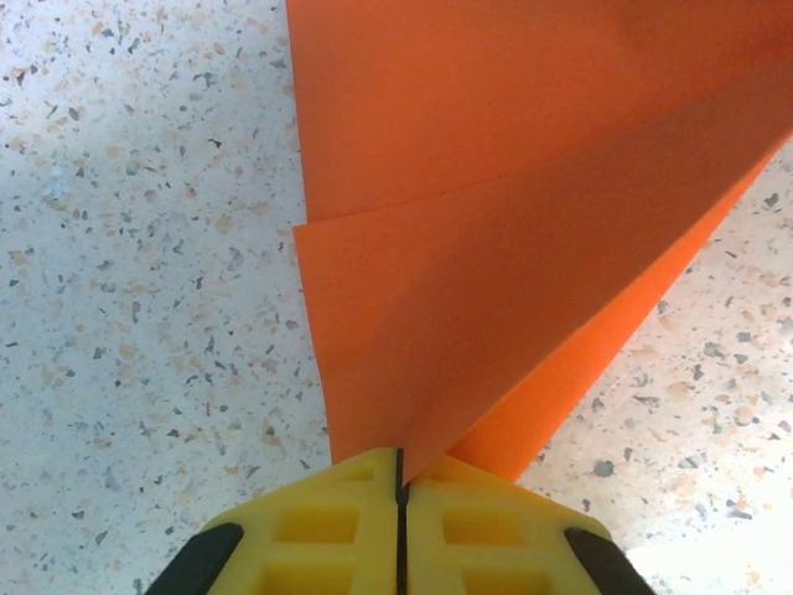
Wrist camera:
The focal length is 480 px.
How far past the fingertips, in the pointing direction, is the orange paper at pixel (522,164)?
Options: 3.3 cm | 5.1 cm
3.3 cm
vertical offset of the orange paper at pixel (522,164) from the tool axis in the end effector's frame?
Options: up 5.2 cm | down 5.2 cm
up 5.2 cm
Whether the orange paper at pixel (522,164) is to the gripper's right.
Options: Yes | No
Yes
